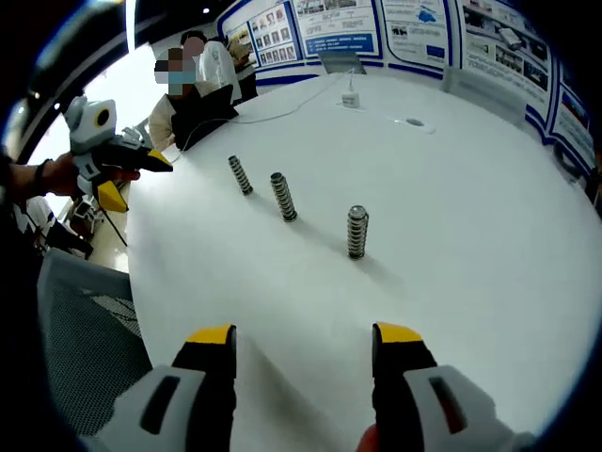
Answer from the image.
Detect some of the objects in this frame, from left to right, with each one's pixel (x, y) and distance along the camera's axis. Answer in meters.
black laptop: [201, 116], 0.459 m
metal spring: [234, 163], 0.224 m
metal spring: [278, 183], 0.176 m
white power adapter: [350, 98], 0.384 m
metal spring: [357, 216], 0.135 m

